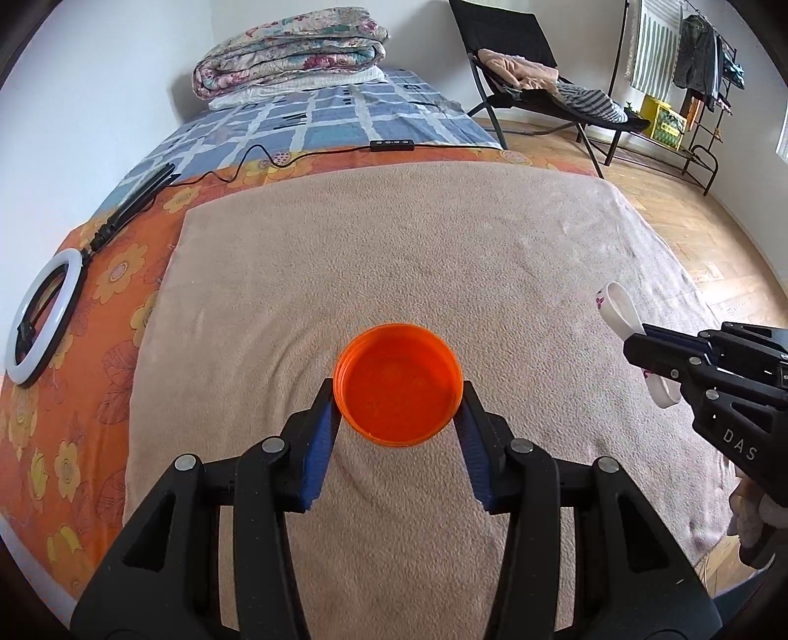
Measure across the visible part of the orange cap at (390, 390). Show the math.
Physical size ~ 4.5 cm
Endpoints: (353, 428), (441, 340)
Size in the image = sqrt((441 - 353)**2 + (428 - 340)**2) = 124 px
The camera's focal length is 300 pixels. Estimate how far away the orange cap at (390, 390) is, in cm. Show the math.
Depth = focal length * physical size / size in the image = 300 * 4.5 / 124 = 10.9 cm
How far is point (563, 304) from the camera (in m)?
0.230
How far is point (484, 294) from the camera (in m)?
0.234
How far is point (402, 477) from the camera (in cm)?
15.3
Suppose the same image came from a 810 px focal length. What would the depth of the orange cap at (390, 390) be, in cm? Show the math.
Depth = focal length * physical size / size in the image = 810 * 4.5 / 124 = 29.4 cm
